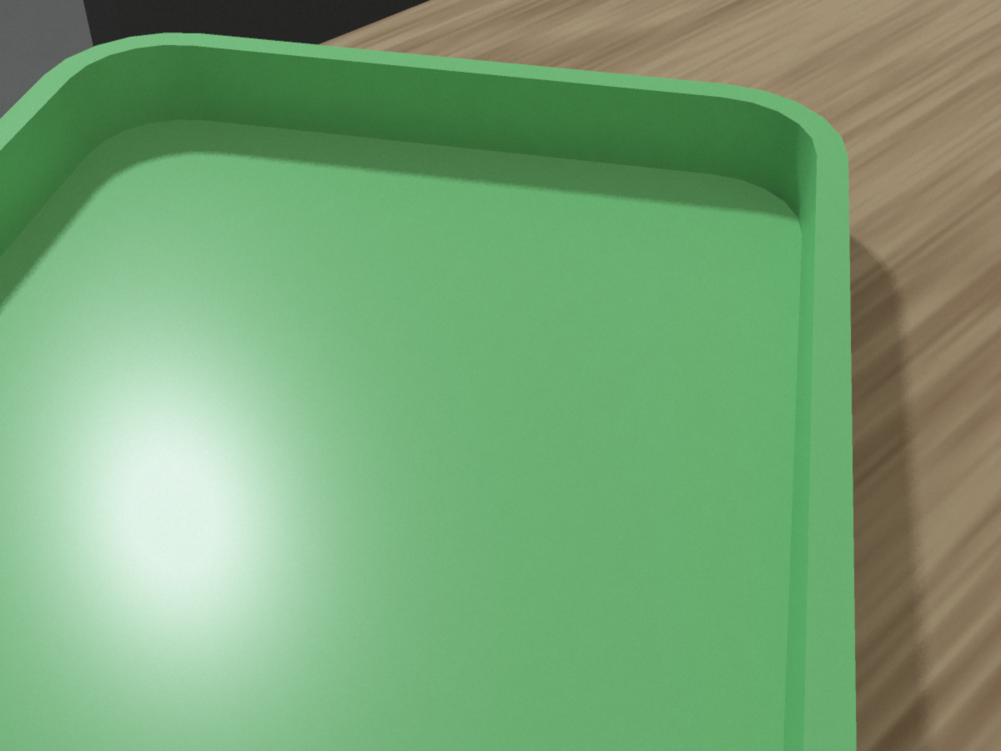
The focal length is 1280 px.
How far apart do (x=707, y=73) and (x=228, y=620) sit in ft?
0.84

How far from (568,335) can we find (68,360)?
11.8 cm

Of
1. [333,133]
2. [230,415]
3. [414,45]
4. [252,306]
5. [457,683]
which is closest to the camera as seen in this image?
[457,683]

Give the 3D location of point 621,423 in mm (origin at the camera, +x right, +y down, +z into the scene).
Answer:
(27, 11, 284)

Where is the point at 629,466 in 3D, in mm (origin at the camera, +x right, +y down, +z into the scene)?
(28, 20, 273)

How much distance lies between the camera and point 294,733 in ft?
0.73

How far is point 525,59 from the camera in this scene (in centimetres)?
42.3

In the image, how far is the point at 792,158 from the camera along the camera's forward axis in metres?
0.34

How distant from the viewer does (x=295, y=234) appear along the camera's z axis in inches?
13.36

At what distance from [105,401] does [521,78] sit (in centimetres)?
14.6

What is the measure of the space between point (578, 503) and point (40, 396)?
12.5 centimetres

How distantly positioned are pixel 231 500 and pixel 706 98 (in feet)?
0.56

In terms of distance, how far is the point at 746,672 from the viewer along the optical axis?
23.3 cm

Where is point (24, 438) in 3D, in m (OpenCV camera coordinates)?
(-0.104, 0.014, 0.279)

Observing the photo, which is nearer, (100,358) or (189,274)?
(100,358)

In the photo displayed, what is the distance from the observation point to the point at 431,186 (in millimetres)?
358

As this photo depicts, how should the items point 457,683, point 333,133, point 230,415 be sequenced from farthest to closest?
point 333,133, point 230,415, point 457,683

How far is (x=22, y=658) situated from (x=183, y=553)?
35 mm

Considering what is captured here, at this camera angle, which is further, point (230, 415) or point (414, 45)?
point (414, 45)

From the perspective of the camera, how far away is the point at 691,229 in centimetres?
34.2

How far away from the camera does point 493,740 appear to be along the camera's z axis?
0.22 m

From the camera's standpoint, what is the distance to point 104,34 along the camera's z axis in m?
1.82
